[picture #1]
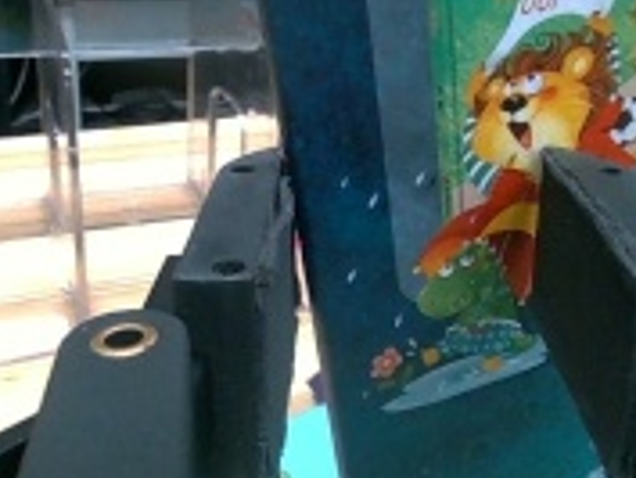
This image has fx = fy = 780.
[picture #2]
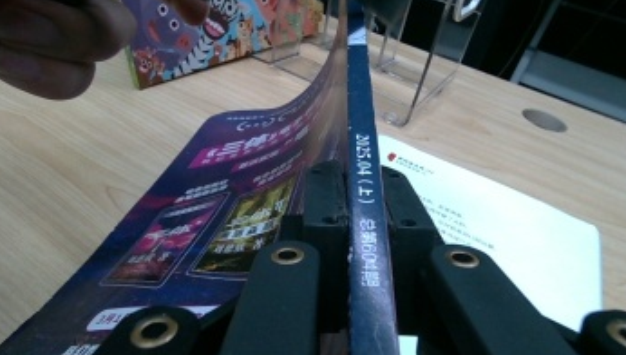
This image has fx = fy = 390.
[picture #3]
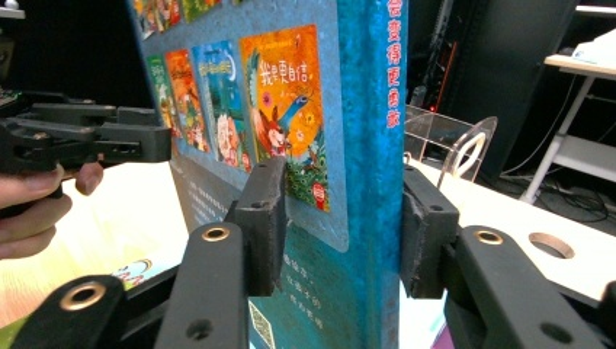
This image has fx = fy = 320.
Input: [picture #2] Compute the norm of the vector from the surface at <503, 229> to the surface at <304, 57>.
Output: 31.9 centimeters
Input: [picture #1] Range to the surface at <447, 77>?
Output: 8.7 centimeters
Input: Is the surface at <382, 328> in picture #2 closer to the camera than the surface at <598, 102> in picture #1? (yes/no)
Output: Yes
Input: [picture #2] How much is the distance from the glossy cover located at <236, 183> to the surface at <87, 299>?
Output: 10.0 centimeters
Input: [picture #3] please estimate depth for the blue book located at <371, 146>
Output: 7.3 centimeters
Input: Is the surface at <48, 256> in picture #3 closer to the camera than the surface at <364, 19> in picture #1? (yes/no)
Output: No
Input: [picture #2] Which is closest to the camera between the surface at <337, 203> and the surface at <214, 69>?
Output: The surface at <337, 203>
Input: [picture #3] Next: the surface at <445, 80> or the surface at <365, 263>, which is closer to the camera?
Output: The surface at <365, 263>
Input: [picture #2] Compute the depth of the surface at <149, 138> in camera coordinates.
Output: 29.2 centimeters
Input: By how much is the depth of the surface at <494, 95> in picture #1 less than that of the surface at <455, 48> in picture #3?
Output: 170.2 centimeters
